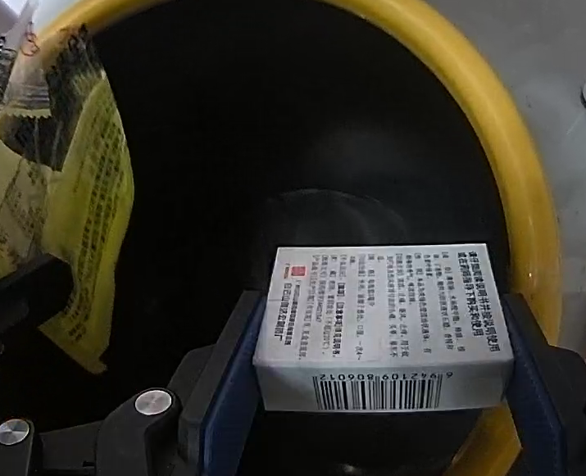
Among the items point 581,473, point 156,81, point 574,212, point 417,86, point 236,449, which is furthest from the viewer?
point 574,212

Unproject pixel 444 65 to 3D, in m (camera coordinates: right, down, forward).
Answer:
(0.045, -0.052, 0.143)

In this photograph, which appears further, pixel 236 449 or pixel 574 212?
pixel 574 212

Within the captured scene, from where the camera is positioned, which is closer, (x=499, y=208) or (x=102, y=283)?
(x=499, y=208)

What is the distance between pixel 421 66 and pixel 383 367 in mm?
104

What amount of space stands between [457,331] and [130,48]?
0.575ft

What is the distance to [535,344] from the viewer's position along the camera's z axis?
88 mm

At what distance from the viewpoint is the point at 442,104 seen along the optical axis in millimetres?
160

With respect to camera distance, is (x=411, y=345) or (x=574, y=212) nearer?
(x=411, y=345)

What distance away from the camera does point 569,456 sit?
6.3 centimetres

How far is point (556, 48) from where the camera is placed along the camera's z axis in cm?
37.0

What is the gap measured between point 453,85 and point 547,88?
0.285m

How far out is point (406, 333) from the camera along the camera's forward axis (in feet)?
0.331

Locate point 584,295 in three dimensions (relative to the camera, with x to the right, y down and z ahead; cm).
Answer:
(21.5, 4.9, 33.2)

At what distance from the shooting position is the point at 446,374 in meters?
0.095

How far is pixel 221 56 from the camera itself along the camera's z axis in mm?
211

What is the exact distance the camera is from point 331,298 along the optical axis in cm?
11.2

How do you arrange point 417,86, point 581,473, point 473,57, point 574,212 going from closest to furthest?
point 581,473 < point 473,57 < point 417,86 < point 574,212

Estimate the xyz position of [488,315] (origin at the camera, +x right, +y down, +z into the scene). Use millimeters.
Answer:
(41, 17, 101)

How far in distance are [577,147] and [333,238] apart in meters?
0.207

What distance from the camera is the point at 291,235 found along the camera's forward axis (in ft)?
1.188

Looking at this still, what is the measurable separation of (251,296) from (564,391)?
0.228ft

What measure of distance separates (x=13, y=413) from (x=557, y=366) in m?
0.208
